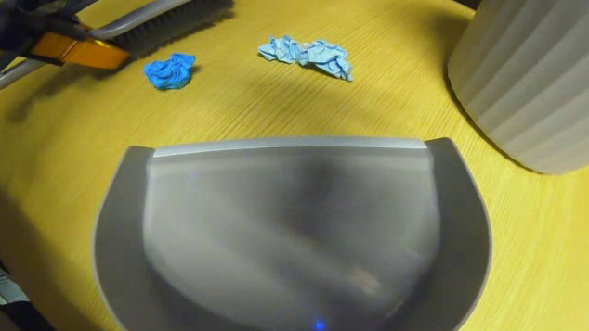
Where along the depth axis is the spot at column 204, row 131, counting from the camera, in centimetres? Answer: The camera is 27.6 cm from the spot at column 204, row 131.
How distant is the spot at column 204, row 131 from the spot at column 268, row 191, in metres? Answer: roughly 0.130 m
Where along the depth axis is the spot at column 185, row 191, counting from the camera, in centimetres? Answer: The spot at column 185, row 191 sits about 18.2 cm away.
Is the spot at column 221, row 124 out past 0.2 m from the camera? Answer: yes
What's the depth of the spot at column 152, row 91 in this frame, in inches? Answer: The camera is 12.0 in from the spot at column 152, row 91.
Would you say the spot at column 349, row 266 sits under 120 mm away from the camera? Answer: no
